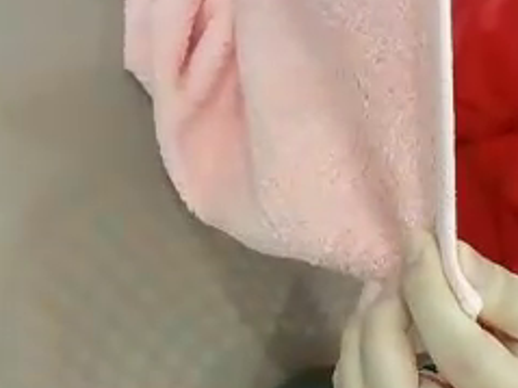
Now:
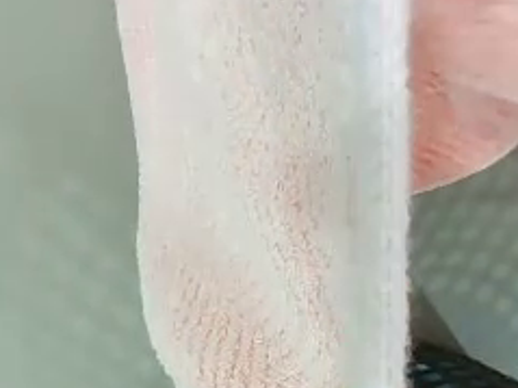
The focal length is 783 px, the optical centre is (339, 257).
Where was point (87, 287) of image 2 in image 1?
[88, 312]
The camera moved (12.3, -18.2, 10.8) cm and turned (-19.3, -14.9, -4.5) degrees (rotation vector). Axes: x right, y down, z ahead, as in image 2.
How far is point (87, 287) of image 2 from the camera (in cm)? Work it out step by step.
Match in image 1: (88, 312)
Lens distortion: too large to triangulate
Depth ≈ 46.6 cm
